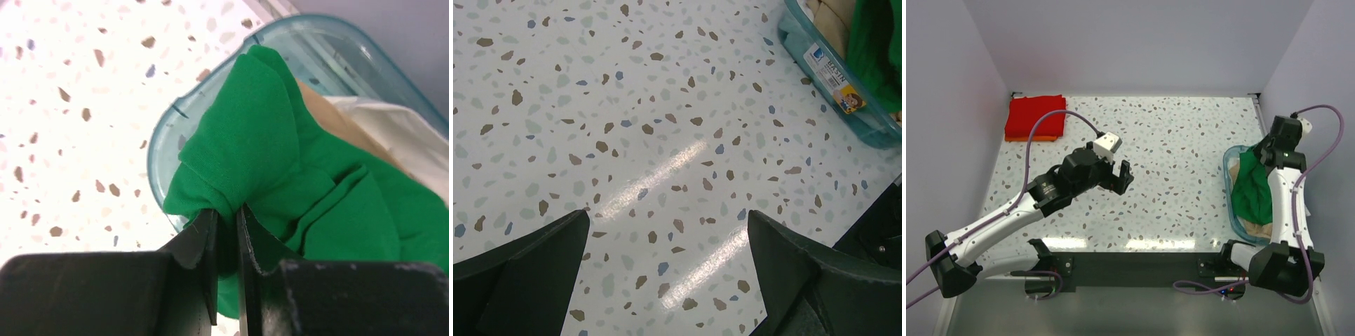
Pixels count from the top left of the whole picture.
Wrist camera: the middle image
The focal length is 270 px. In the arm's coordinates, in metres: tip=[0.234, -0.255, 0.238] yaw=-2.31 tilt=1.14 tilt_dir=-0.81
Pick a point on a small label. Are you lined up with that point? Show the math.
Small label: at (838, 80)
Where the gripper would land if lowered straight down: (647, 238)
Error right in the image ~ 0.280 m
Error up in the image ~ 0.233 m
Image right, in the arm's axes = (cos(yaw), sin(yaw)) = (cos(-2.31), sin(-2.31)) = (-0.674, -0.739)
Image up, in the arm's axes = (-sin(yaw), cos(yaw)) = (0.739, -0.674)
Move = error right * image right + error up * image up = 0.280 * (-0.674, -0.739) + 0.233 * (0.739, -0.674) = (-0.017, -0.364) m
New position = tip + move = (0.234, -0.255) + (-0.017, -0.364) = (0.217, -0.619) m
Distance to move = sqrt((-0.017)**2 + (-0.364)**2) = 0.364 m
Lined up (within 0.02 m)? 0.364 >= 0.02, so no
